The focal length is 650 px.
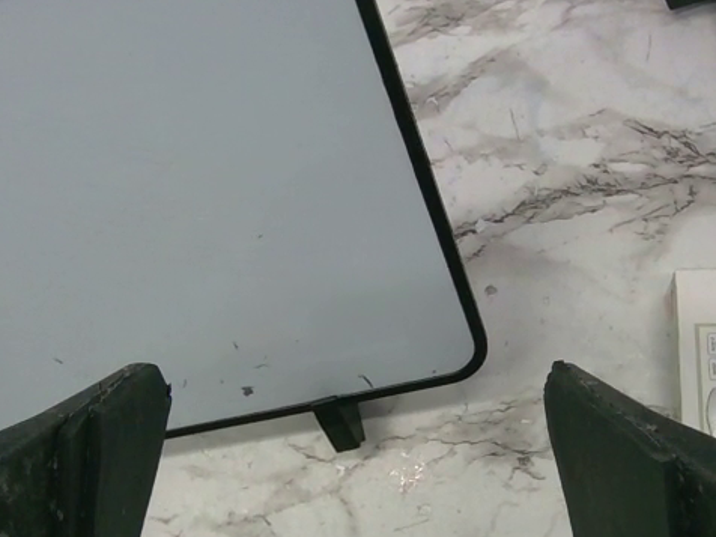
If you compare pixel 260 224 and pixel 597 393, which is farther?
pixel 260 224

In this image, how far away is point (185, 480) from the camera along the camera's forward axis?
34.9 cm

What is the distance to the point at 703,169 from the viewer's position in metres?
0.319

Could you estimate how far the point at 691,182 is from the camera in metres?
0.318

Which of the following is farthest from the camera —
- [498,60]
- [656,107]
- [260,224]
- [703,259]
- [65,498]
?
[498,60]

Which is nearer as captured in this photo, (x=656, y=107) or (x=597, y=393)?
(x=597, y=393)

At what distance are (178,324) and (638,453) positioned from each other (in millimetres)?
234

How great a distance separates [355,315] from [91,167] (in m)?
0.120

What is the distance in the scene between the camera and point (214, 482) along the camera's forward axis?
34.3 cm

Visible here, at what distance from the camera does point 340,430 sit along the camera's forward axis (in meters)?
0.302

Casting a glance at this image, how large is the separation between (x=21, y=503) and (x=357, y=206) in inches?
7.00

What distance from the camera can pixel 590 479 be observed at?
0.115 m

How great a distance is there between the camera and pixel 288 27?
219 mm

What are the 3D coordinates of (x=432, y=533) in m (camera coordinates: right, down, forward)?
(0.034, 0.122, 0.296)

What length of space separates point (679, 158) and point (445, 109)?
13.1 centimetres

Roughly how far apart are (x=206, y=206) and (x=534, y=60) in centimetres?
22.1

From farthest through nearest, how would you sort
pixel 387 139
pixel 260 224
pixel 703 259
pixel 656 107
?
pixel 656 107
pixel 703 259
pixel 260 224
pixel 387 139

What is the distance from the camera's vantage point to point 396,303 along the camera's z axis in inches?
10.75

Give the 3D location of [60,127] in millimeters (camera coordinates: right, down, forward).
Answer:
(-111, -53, 249)

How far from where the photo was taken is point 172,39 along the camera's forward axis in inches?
8.91

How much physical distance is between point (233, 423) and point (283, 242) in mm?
110

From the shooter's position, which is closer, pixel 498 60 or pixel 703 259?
pixel 703 259

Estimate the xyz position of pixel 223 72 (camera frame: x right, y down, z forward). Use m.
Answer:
(-0.046, -0.068, 0.230)
